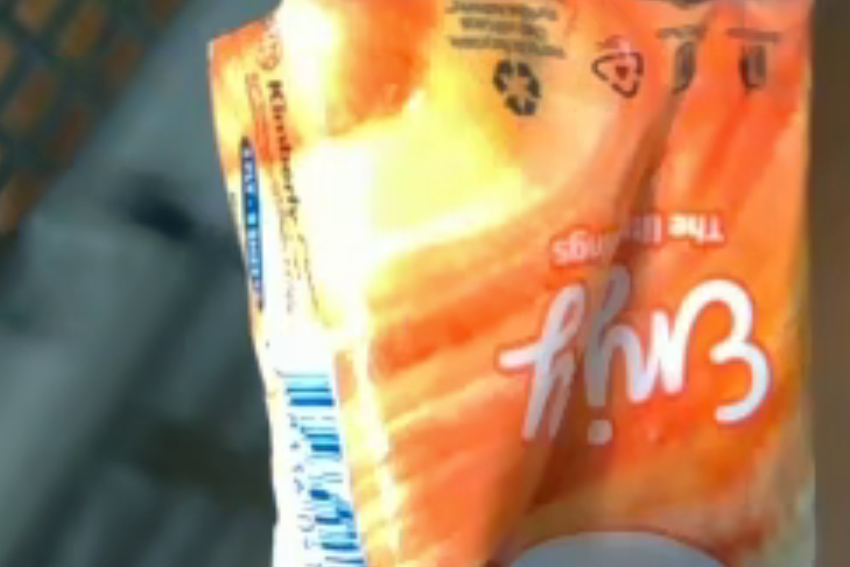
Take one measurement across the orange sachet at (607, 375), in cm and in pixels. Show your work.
Real size: about 4.9 cm
Endpoints: (269, 381), (807, 372)
Apparent size = sqrt((807 - 269)^2 + (381 - 372)^2) = 538 px
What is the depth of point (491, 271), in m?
0.086
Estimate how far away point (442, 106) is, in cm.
8.6
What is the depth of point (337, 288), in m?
0.087
